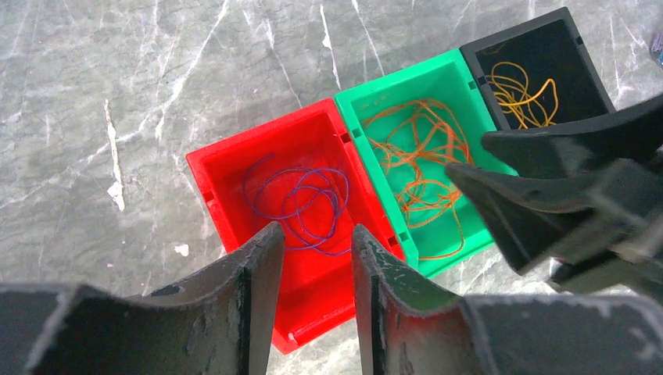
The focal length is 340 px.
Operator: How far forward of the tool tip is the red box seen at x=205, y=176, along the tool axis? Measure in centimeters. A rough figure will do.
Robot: 8
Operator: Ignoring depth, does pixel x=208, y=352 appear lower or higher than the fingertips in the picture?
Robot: lower
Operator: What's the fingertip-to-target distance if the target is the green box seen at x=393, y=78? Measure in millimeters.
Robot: 175
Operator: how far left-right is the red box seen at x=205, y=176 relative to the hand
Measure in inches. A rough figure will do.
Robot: left 3
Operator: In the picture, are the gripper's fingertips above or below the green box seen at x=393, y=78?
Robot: below
